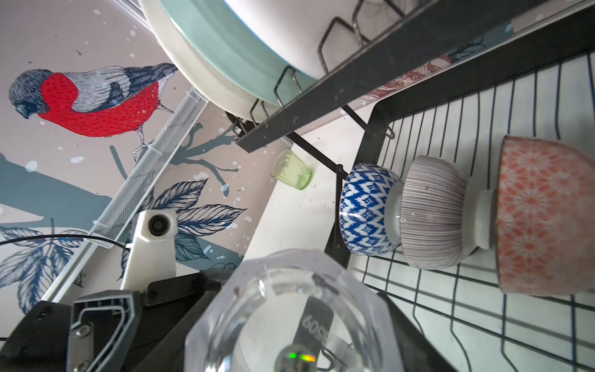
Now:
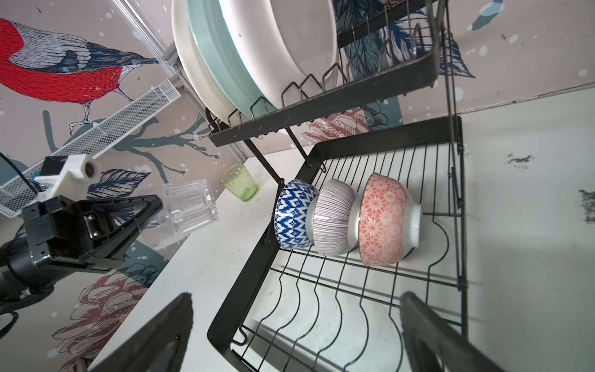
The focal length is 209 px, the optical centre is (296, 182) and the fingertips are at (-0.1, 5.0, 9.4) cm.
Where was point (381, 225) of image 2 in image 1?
[551, 242]
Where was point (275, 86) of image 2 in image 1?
[306, 39]
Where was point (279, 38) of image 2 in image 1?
out of view
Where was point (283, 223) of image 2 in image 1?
[353, 230]
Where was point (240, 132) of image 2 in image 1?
[269, 130]
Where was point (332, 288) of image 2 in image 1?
[444, 316]
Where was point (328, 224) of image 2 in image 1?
[426, 233]
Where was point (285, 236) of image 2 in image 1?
[359, 245]
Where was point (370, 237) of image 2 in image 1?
[524, 262]
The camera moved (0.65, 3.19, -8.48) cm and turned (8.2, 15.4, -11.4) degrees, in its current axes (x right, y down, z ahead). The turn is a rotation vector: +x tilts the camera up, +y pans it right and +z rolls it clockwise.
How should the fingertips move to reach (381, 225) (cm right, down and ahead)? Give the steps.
In image 1: (551, 242)
Lens distortion: small
Without the rotation = (551, 242) rotated by (-8.2, -15.4, 11.4) degrees = (439, 295)
Parallax in y = 295 - 225 = 70 px
Pixels from centre = 295 - 182 = 113 px
Depth = (focal length * move down - pixels from centre * move ahead) / parallax = (209 * 3.19 - 113 * (-8.48)) / 70 = (666.71 - (-958.24)) / 70 = 1624.95 / 70 = 23.2 cm
Right of the camera: about 9.4 cm
Down from the camera: about 4.4 cm
From the fingertips = (right, down, depth) - fingertips = (9.4, 4.4, 23.2) - (-0.1, 5.0, 9.4) = (9.5, -0.6, 13.8) cm
Between the fingers? no
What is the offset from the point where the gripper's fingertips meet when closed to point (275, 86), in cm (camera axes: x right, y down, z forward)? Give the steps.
In image 1: (306, 39)
Lens distortion: small, but non-square pixels can throw off triangulation
Estimated depth: about 19.5 cm
Right of the camera: about -1.9 cm
Down from the camera: about -8.4 cm
From the fingertips = (right, down, depth) - fingertips = (-1.9, -8.4, 19.5) - (-0.1, 5.0, 9.4) = (-1.8, -13.4, 10.1) cm
Between the fingers? no
